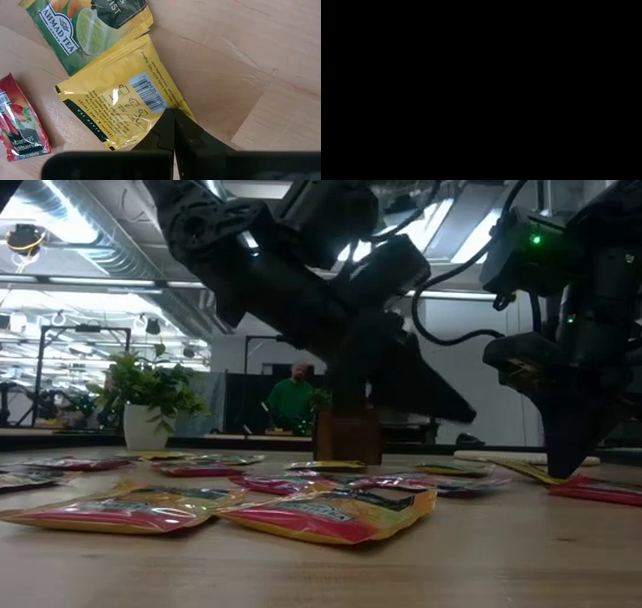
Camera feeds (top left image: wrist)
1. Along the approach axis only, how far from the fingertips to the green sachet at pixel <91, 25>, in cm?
1.3 cm
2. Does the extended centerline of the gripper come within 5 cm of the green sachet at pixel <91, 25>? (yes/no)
no
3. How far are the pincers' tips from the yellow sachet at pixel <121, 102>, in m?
0.037 m
